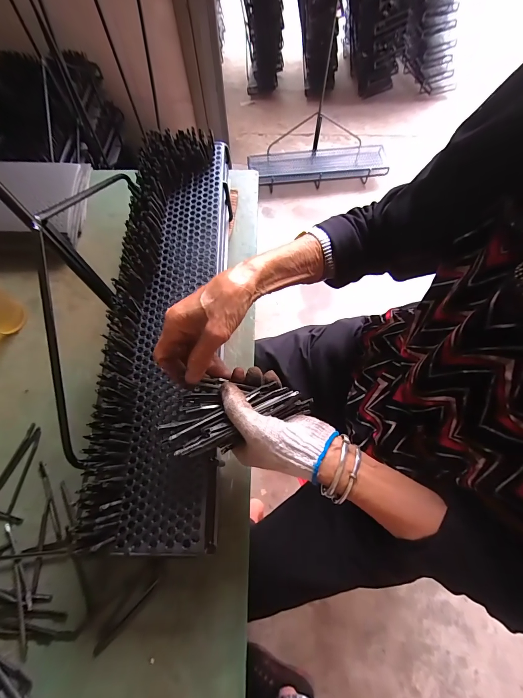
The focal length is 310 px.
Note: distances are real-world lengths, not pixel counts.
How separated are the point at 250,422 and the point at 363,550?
1.021 feet

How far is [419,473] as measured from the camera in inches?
14.04

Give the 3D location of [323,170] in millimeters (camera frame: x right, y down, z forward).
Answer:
(273, -789, 1357)

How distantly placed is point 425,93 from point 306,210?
105.5cm

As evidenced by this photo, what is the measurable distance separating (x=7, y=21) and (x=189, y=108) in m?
0.634

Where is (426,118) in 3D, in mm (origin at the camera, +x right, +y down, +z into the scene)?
(862, -1196, 1596)

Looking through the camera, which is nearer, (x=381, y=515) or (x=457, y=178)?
(x=457, y=178)

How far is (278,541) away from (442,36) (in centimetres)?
212.8

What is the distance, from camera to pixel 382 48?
4.489 ft

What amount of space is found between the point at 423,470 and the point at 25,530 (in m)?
0.506

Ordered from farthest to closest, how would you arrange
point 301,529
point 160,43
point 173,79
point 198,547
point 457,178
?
1. point 173,79
2. point 160,43
3. point 301,529
4. point 198,547
5. point 457,178

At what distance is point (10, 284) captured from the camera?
0.526 m

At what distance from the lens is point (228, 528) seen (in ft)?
1.331

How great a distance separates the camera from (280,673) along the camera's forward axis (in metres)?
0.764

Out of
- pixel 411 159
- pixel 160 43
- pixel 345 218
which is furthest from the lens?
pixel 411 159

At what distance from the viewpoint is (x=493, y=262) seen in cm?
23.0

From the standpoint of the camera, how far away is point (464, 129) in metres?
0.224

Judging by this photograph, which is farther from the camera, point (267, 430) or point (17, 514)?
point (17, 514)

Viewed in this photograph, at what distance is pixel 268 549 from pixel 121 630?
204 mm

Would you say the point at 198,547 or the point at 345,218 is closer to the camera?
the point at 198,547

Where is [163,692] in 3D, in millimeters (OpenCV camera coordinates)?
(-111, 389, 347)

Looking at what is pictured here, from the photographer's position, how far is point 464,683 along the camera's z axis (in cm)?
79.6

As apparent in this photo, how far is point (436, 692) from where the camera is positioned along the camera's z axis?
0.798 meters
